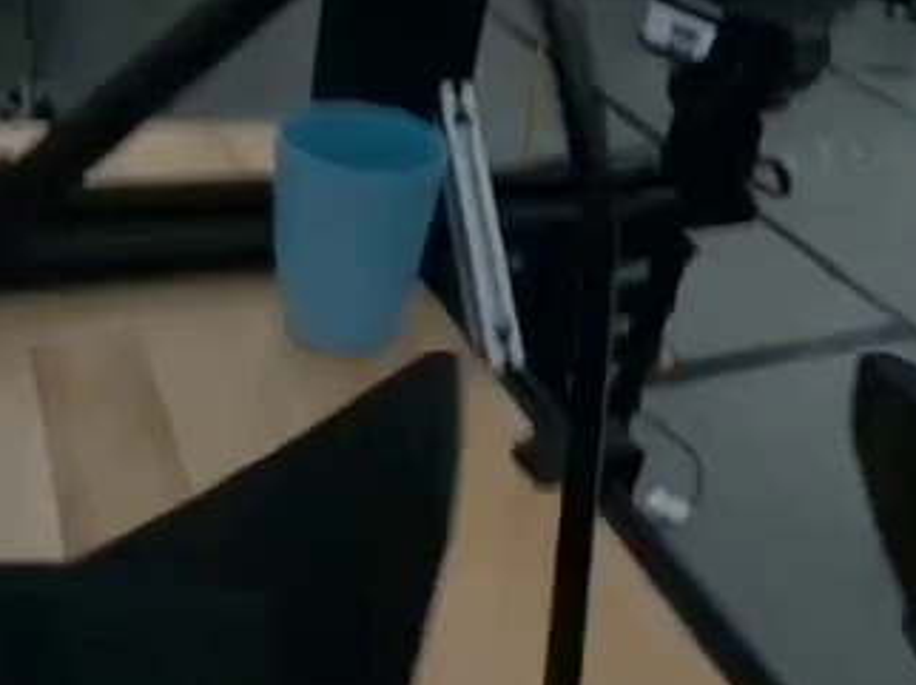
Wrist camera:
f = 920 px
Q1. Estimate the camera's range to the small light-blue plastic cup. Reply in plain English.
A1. Around 40.9 centimetres.

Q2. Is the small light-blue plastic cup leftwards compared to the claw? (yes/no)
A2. Yes

